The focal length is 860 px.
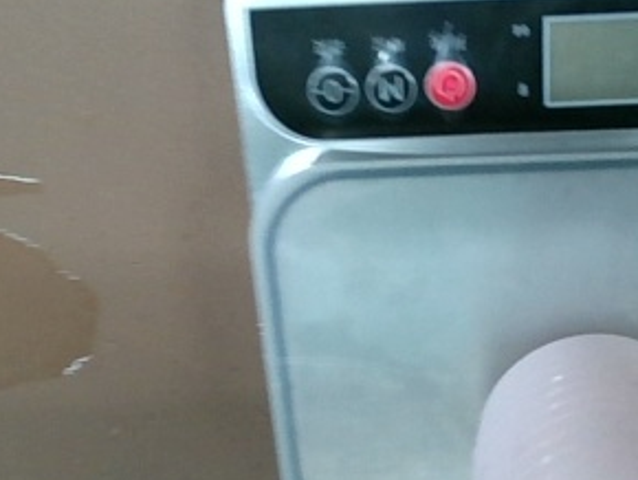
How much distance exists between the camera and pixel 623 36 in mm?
201

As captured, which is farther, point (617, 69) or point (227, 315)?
point (227, 315)

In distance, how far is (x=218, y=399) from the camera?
272mm

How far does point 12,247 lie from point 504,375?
0.15 meters

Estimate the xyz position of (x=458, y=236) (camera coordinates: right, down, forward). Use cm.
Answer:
(3.5, -0.1, 20.9)

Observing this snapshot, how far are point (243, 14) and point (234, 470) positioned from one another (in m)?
0.15

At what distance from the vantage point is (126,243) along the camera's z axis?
258 millimetres

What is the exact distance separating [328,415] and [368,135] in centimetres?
7.5

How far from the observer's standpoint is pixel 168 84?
0.24 meters

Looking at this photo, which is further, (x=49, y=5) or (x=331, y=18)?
(x=49, y=5)

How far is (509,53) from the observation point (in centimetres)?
20.6

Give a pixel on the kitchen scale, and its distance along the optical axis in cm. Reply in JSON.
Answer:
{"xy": [414, 287], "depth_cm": 21.5}

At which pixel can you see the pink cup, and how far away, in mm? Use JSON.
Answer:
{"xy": [634, 463], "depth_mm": 144}

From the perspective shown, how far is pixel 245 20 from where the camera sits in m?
0.21

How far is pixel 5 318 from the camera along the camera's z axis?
27.2 centimetres

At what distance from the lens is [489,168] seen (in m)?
0.21

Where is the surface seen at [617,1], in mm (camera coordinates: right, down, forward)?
(71, -57, 198)

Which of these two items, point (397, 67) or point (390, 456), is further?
point (390, 456)

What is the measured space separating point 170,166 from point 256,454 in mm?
97
